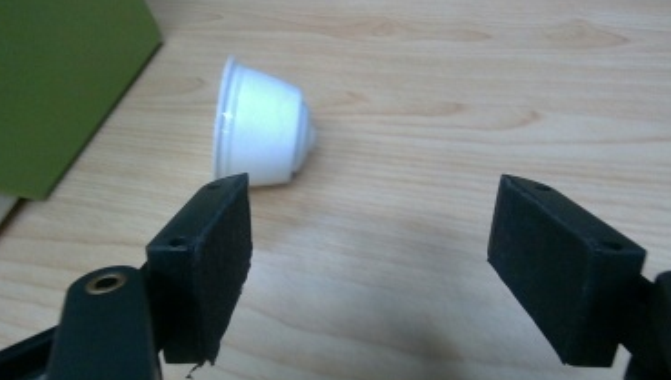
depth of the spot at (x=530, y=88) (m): 0.19
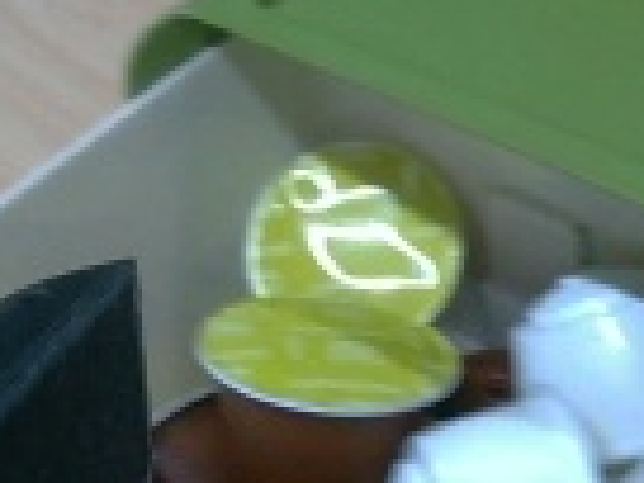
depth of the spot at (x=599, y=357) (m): 0.20
